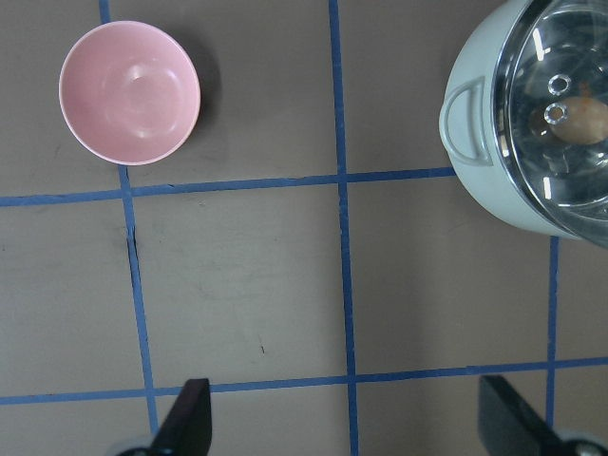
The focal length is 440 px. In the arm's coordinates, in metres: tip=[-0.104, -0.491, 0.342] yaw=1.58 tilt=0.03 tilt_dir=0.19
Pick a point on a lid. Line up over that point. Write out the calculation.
Lid: pixel (549, 119)
Spot straight below the gripper: (316, 240)
Offset right in the image ~ 0.229 m
Offset up in the image ~ 0.126 m
Image right, in the arm's axes = (cos(yaw), sin(yaw)) = (cos(1.58), sin(1.58)) = (-0.009, 1.000)
Image up, in the arm's axes = (-sin(yaw), cos(yaw)) = (-1.000, -0.009)
Move = offset right * image right + offset up * image up = 0.229 * (-0.009, 1.000) + 0.126 * (-1.000, -0.009) = (-0.128, 0.228) m
Target = tip + move = (-0.104, -0.491) + (-0.128, 0.228) = (-0.232, -0.263) m
Distance to move = sqrt((-0.128)**2 + 0.228**2) = 0.261 m
Lined up already (within 0.02 m)? 0.261 >= 0.02, so no
